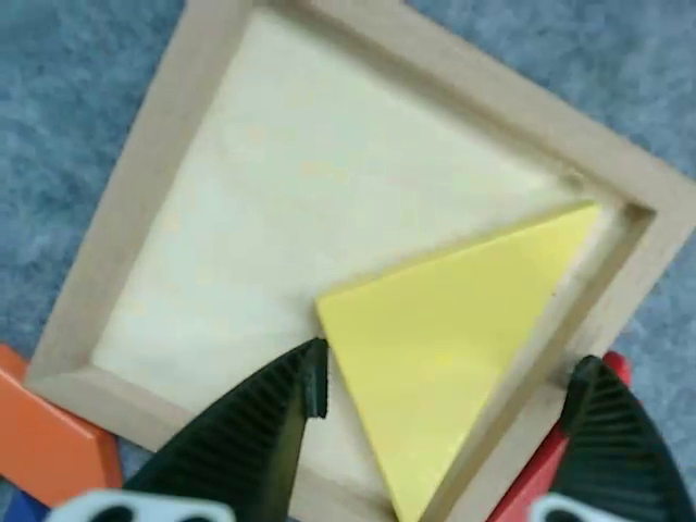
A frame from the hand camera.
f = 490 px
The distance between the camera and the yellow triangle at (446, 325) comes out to 116mm.
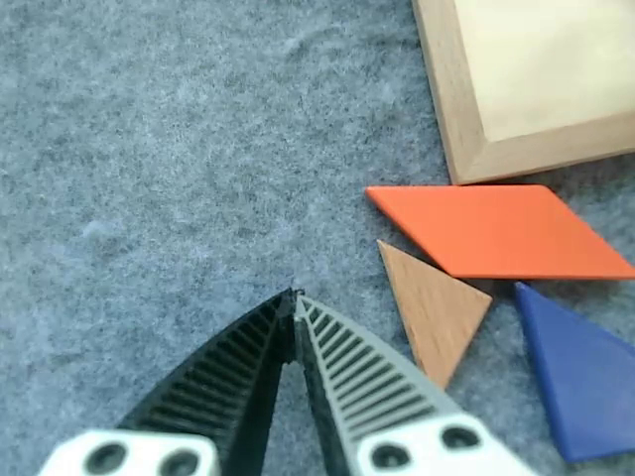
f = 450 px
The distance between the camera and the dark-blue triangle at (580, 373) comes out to 115mm.
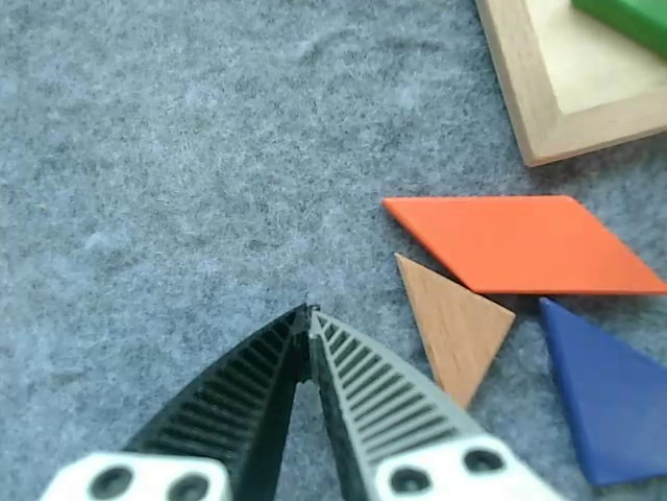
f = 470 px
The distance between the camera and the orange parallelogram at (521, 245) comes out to 120mm.
